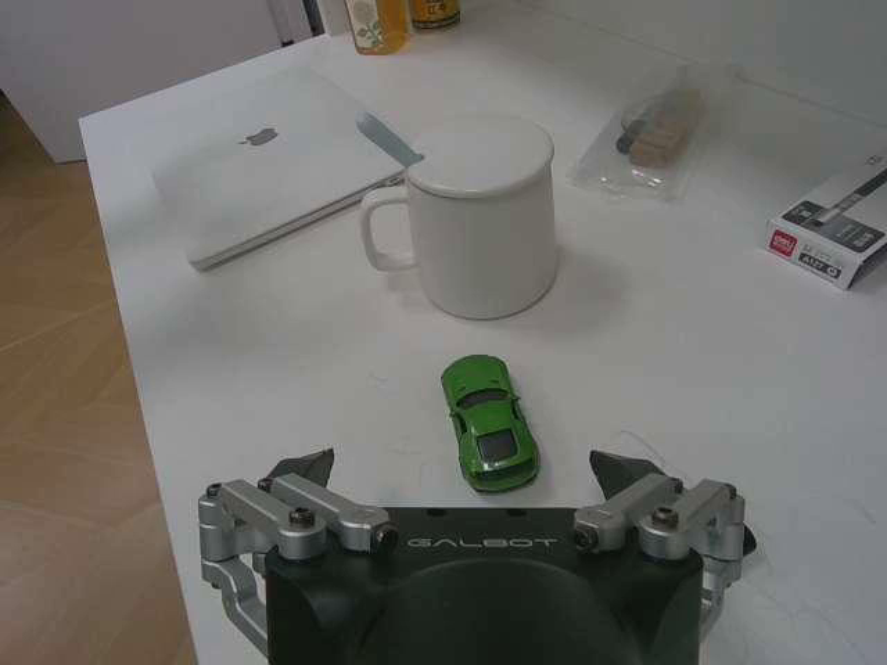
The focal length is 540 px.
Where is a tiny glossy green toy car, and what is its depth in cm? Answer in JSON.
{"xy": [488, 423], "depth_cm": 26.7}
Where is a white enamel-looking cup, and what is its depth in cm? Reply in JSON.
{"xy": [478, 214], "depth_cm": 28.9}
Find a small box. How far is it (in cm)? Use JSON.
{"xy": [839, 226], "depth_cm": 32.6}
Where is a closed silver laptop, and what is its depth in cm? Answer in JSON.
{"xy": [270, 155], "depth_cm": 50.7}
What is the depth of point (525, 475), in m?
0.26
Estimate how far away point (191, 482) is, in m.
0.29
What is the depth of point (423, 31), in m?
0.70
